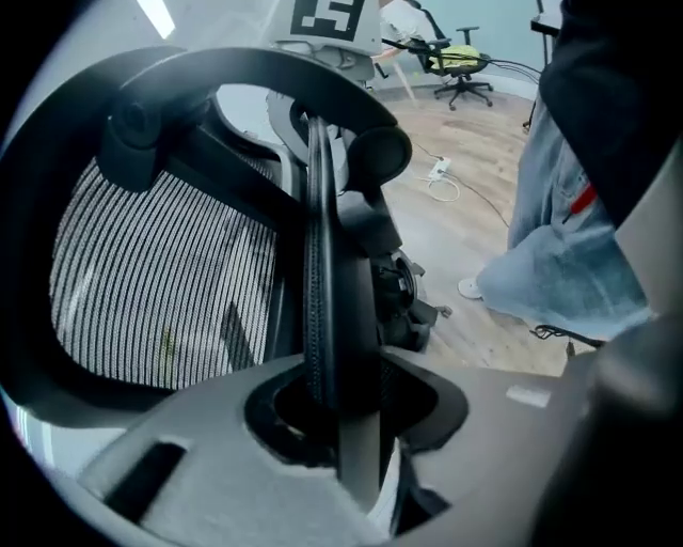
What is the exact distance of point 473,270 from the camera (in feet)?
2.593

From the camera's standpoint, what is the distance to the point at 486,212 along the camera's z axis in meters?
0.808

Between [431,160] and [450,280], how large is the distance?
1.083 meters

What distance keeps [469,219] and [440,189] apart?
34.1 cm

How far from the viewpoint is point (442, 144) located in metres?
1.145

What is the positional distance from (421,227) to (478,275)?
49.8 cm

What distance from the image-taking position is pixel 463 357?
69.6cm

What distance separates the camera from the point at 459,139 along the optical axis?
1057 mm

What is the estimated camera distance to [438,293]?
876mm

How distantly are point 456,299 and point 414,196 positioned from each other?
84.2cm

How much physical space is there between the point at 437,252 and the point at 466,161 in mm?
872

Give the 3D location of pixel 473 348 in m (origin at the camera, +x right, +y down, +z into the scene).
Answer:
(0.694, 0.415, 0.681)

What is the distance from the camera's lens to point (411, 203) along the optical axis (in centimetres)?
115.1

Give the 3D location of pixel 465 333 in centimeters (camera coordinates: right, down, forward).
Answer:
(66.6, 34.0, 72.8)

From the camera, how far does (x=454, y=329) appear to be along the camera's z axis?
2.530 ft

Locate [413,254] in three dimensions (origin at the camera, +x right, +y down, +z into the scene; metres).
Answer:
(0.463, -0.115, 1.025)

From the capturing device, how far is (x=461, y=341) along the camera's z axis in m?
0.728
